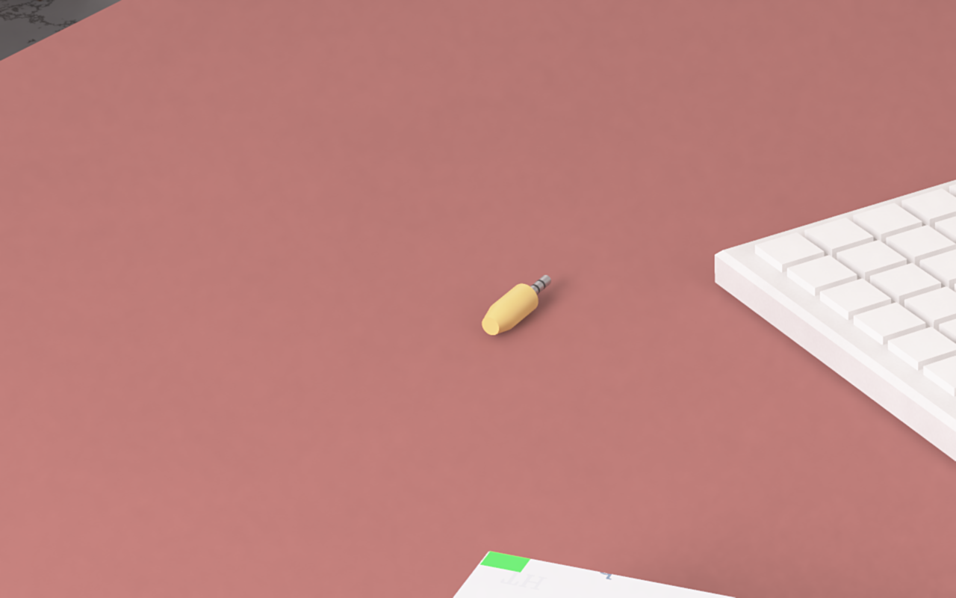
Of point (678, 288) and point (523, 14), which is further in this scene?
point (523, 14)

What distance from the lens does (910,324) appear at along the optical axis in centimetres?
115.2

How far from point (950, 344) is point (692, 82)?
0.243 metres

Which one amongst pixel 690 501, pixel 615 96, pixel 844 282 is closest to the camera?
pixel 690 501

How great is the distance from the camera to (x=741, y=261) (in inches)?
47.25

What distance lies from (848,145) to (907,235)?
104mm

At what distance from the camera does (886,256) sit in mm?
1192

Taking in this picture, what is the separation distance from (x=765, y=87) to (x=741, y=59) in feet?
0.086

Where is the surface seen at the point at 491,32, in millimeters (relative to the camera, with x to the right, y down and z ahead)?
(5, -100, 1401)

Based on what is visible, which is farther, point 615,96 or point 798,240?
point 615,96

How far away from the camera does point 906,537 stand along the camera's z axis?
1.076m

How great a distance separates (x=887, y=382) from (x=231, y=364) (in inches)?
8.25

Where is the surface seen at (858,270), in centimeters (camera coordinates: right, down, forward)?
(12.1, -0.9, 118.7)

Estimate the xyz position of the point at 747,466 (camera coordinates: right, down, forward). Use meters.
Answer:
(0.081, 0.050, 1.114)

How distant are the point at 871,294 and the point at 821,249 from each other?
0.039 m

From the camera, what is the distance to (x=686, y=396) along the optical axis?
1.153 meters

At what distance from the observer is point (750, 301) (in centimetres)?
119.6

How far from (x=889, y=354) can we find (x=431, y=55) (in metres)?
0.302

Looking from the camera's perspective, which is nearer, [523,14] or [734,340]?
[734,340]

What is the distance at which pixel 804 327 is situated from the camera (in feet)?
3.834

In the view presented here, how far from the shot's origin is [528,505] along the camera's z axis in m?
1.101

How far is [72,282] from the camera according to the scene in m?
1.238

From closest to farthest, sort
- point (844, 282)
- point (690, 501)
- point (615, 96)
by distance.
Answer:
point (690, 501), point (844, 282), point (615, 96)
